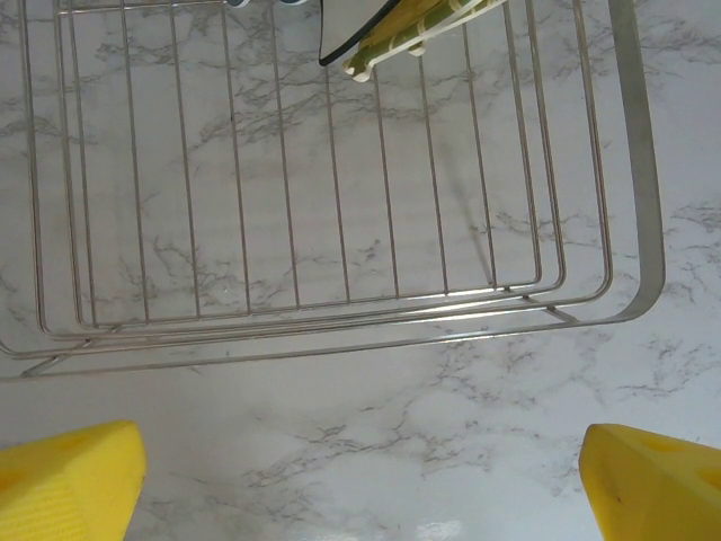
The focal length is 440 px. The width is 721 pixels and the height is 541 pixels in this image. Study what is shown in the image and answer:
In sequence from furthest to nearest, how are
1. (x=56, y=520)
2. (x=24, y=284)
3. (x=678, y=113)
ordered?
(x=678, y=113), (x=24, y=284), (x=56, y=520)

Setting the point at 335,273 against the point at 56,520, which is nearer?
the point at 56,520

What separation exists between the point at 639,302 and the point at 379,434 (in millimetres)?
173

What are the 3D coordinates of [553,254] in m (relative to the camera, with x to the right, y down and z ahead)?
(0.131, -0.014, 0.298)

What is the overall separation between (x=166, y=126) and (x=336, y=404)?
0.705 feet

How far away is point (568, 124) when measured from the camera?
303mm

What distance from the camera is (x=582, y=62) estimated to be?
30.6 centimetres

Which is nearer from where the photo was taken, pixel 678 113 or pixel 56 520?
pixel 56 520

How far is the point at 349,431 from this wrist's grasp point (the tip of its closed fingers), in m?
0.21

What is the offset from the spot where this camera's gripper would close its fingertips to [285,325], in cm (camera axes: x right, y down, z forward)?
(-4.9, -0.3, 19.7)

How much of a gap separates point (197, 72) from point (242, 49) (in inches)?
1.35

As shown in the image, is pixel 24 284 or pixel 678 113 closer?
pixel 24 284

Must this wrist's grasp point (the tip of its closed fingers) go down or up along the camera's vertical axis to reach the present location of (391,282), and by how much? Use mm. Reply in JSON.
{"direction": "up", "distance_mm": 31}

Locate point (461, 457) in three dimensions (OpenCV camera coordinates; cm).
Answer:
(6.6, 12.0, 29.0)

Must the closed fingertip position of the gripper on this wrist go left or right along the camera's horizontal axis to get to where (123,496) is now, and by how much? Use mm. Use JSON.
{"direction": "left", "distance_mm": 47}

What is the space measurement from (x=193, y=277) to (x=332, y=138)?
0.428ft

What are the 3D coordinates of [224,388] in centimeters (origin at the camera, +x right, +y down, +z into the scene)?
(-8.8, 7.4, 28.6)

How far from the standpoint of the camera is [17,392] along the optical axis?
281 millimetres

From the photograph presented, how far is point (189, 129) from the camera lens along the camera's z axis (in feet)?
0.96

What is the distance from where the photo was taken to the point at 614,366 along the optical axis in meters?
0.30

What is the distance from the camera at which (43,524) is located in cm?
6.6

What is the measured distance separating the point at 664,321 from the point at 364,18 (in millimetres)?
273

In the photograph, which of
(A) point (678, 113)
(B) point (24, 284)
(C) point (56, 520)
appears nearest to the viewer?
(C) point (56, 520)

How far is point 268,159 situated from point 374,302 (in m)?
0.12

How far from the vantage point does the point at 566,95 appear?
30.4 cm

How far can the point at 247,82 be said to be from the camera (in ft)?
0.97

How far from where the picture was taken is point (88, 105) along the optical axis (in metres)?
0.29
